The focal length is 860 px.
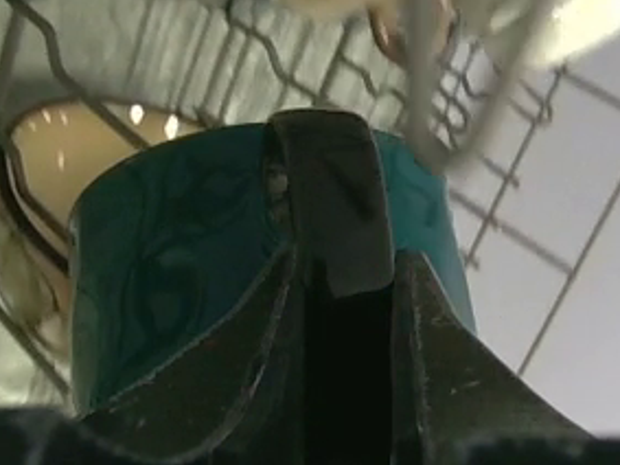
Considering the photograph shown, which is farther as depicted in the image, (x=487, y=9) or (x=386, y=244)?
(x=487, y=9)

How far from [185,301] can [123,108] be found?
0.830 feet

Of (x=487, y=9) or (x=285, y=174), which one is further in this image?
(x=487, y=9)

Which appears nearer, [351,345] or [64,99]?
[351,345]

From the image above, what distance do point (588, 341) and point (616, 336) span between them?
2.0cm

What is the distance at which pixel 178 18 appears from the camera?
39.4 cm

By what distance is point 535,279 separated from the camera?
1.939 ft

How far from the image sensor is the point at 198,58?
41.9cm

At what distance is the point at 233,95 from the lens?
1.492 ft

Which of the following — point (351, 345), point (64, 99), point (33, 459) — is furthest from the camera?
point (64, 99)

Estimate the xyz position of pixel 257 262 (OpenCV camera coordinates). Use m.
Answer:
(-0.009, 0.005, 0.155)

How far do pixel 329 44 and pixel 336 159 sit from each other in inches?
14.32

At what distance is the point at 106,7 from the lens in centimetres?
36.1

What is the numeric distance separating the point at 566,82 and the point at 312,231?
47.3 cm

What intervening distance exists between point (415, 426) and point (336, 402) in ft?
0.162

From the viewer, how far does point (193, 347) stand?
3.93 inches

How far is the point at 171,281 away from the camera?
6.19 inches

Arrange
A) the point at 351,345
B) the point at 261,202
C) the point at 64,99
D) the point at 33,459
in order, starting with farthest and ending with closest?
the point at 64,99
the point at 261,202
the point at 351,345
the point at 33,459

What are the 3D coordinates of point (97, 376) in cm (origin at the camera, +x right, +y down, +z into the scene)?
(-3.7, 2.5, 15.9)

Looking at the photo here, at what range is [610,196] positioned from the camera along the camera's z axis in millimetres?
551

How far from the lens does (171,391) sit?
8.7cm

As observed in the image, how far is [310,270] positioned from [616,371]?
1.622ft

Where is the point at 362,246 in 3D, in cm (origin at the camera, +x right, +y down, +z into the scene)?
(0.8, 0.2, 12.8)
